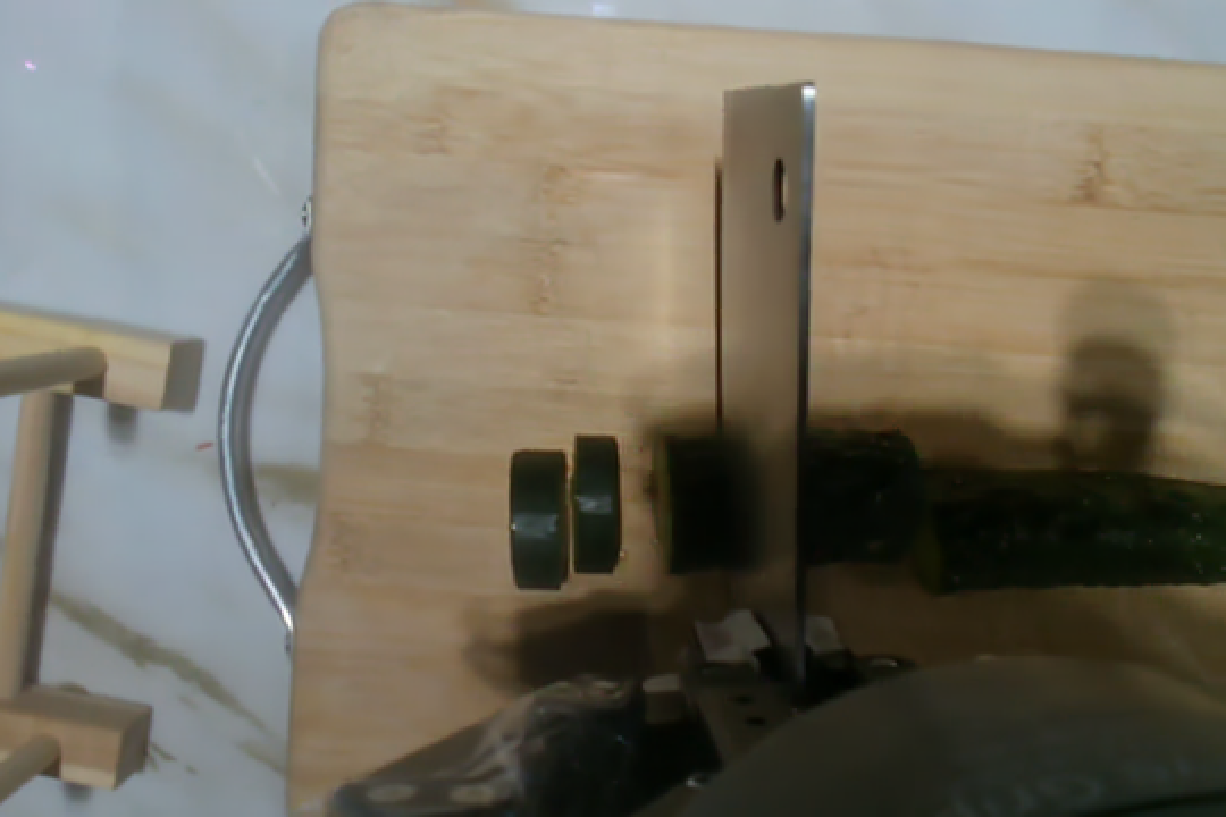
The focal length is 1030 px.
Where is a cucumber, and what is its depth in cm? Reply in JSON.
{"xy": [1031, 529], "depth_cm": 25.3}
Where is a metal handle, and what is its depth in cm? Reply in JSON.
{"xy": [289, 275], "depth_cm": 29.4}
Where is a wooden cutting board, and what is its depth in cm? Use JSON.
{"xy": [1056, 239], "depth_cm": 27.1}
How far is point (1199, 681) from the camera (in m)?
0.287
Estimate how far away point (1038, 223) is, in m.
0.271
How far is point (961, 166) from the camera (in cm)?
26.9
